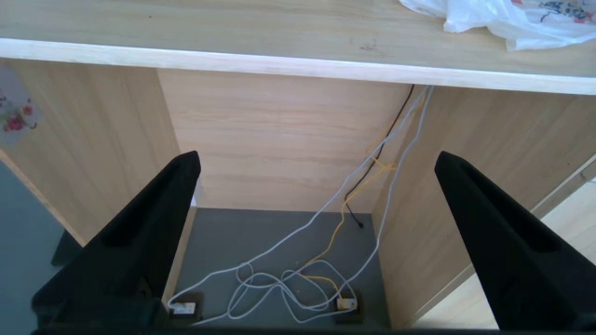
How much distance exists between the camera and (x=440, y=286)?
2.525ft

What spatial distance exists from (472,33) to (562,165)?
0.293 metres

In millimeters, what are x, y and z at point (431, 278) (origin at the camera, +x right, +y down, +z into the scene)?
(348, 281, 813)

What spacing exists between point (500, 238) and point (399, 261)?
0.997 m

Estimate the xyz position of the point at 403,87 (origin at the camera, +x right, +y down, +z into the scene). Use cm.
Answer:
(30.0, -24.2, 88.7)

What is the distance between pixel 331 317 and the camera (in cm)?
106.7

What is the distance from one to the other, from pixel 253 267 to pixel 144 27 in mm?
1028

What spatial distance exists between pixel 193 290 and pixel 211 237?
21.1 centimetres

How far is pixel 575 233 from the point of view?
502 mm

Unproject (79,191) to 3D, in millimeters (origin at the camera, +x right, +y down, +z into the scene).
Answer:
(-397, 34, 553)

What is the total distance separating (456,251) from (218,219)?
907 millimetres

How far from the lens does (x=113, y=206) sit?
66.1 cm

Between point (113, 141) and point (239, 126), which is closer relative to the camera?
point (113, 141)

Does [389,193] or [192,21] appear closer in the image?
[192,21]

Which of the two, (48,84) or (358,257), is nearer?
(48,84)

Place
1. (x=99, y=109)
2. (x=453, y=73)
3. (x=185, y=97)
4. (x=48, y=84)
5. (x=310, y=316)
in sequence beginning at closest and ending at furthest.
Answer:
(x=453, y=73) < (x=48, y=84) < (x=99, y=109) < (x=185, y=97) < (x=310, y=316)

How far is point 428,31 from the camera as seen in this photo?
316 mm

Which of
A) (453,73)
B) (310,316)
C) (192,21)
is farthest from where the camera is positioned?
(310,316)

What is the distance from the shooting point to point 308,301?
43.17 inches

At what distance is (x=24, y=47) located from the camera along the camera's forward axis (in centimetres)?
22.4

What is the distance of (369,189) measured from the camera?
47.31 inches

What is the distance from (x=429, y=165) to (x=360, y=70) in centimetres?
70.3

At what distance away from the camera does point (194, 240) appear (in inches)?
48.06
